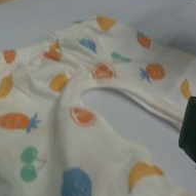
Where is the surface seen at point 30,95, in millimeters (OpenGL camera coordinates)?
(-74, 3, -236)

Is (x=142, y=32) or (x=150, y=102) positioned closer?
(x=150, y=102)

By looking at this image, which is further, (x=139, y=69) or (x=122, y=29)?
(x=122, y=29)

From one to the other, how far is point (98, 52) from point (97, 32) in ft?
0.142

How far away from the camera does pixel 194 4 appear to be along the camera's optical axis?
515mm

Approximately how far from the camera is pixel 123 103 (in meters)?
0.265

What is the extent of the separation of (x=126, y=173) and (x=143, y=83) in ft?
0.435

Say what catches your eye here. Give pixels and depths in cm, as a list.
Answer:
- pants (59, 125): 20.1 cm

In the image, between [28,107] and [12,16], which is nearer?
[28,107]

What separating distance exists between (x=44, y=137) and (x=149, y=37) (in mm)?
252

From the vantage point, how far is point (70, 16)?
37.6cm

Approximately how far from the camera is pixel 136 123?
0.250m

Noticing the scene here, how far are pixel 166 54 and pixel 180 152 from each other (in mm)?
167

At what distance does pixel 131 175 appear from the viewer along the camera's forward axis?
0.195m

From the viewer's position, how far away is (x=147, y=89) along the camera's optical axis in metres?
0.291

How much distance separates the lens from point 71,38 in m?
0.300

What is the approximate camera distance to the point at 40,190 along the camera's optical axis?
17.3cm

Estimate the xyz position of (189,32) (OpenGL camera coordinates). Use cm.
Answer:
(15.3, 11.4, -42.2)
